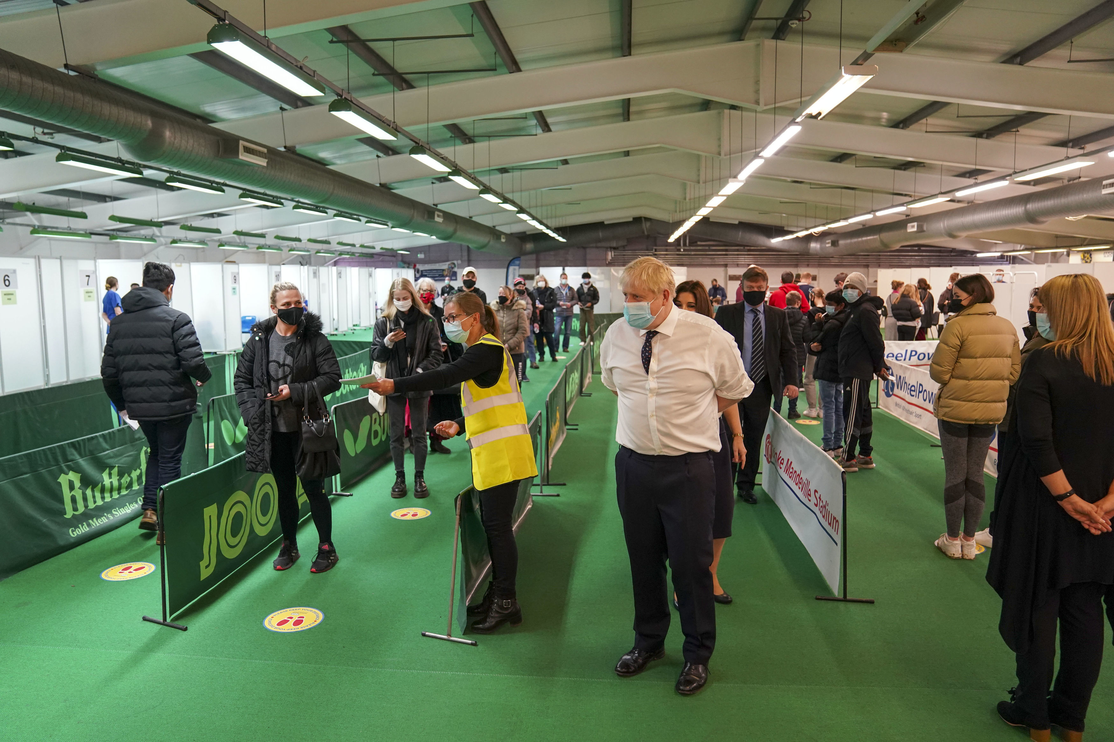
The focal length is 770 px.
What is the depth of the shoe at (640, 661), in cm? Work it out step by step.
Edge pixels: (620, 676), (663, 646)
True span across the view ≈ 23.2 cm
Apparent span = √((663 − 620)² + (676 − 646)²) = 52 px
Distance = focal length × true span / apparent span = 770 × 23.2 / 52 = 343.5 cm
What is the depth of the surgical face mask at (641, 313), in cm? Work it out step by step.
Edge pixels: (623, 316), (654, 316)
True span across the view ≈ 12.6 cm
Apparent span = 654 − 623 = 31 px
Distance = focal length × true span / apparent span = 770 × 12.6 / 31 = 313.0 cm
